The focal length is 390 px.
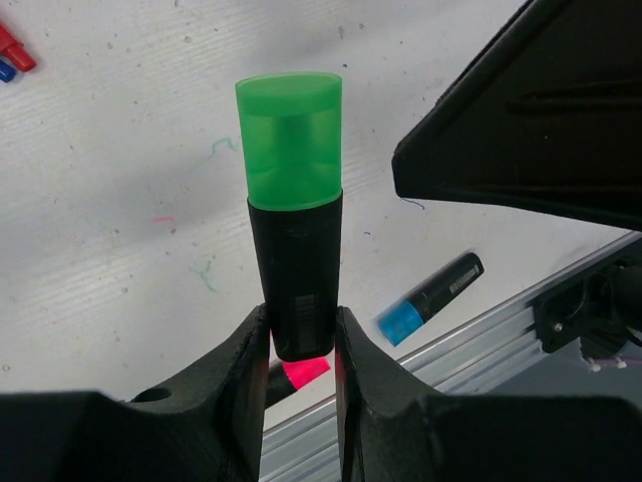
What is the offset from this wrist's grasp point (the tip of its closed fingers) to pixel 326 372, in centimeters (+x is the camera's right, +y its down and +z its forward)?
(0.7, 8.5, 18.7)

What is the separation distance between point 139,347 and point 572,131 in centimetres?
28.5

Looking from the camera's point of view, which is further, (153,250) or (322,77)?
(153,250)

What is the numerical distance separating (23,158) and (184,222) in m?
0.094

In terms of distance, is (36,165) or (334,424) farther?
(334,424)

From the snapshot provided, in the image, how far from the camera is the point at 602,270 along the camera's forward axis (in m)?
0.397

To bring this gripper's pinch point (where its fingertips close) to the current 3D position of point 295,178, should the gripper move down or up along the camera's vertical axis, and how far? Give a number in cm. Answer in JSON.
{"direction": "up", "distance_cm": 4.2}

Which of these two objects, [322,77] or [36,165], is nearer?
[322,77]

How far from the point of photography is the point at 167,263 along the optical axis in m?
0.264

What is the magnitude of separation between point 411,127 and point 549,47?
0.744 feet

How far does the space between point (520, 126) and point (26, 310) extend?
289mm

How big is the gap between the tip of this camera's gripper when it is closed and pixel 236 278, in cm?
14.7

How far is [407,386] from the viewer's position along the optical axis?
0.075 meters

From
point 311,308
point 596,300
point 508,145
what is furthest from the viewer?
point 596,300

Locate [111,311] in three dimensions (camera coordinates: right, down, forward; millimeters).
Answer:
(-145, 45, 261)

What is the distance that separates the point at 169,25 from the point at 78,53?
5.1cm

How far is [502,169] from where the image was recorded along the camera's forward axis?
0.088 m

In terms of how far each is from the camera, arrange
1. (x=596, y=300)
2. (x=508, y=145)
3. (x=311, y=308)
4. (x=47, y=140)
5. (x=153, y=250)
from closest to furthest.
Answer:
1. (x=508, y=145)
2. (x=311, y=308)
3. (x=47, y=140)
4. (x=153, y=250)
5. (x=596, y=300)

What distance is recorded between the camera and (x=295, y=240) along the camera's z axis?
4.48 inches

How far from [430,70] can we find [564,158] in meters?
0.233

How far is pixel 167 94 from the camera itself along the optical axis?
0.234 m

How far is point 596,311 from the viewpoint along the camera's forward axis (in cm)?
39.2

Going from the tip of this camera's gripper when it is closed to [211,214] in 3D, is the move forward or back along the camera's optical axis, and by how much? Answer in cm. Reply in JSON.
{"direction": "forward", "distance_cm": 11.5}

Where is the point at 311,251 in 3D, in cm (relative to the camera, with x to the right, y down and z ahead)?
(-0.5, 0.2, 11.8)

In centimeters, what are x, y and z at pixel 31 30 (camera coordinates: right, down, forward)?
(-15.6, -11.2, 20.4)

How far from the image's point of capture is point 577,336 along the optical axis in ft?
1.327

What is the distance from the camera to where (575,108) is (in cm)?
7.7
